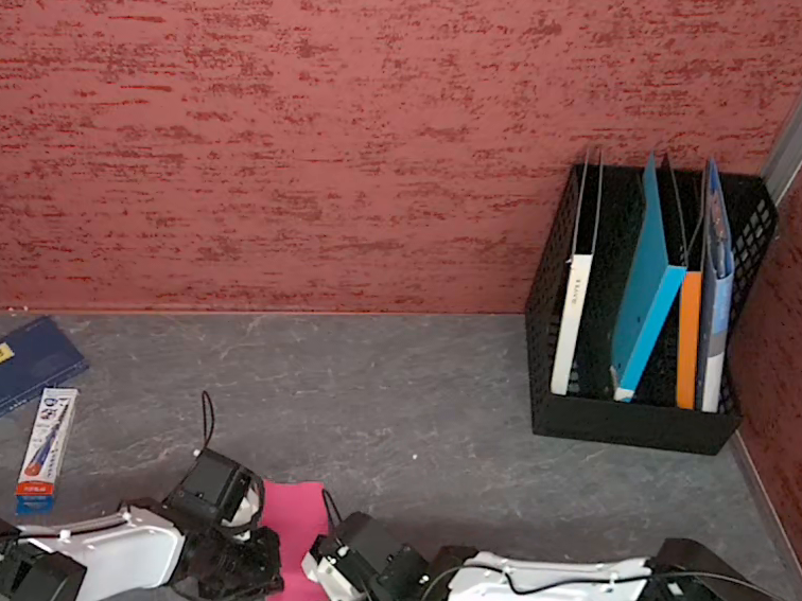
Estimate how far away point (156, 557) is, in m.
0.66
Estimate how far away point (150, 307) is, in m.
1.26
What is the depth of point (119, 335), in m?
1.21
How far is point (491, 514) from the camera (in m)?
1.01
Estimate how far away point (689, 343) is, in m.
0.94
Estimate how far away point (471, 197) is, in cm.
109.3
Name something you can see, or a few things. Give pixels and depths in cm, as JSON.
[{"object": "teal folder", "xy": [649, 294], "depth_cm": 89.1}, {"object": "black mesh file organizer", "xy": [637, 328], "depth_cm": 94.5}, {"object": "orange book", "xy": [691, 306], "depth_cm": 91.2}, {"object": "white book", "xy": [579, 269], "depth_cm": 88.7}, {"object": "blue magazine", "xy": [716, 290], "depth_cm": 86.2}, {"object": "dark blue box", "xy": [5, 374], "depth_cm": 114.3}]
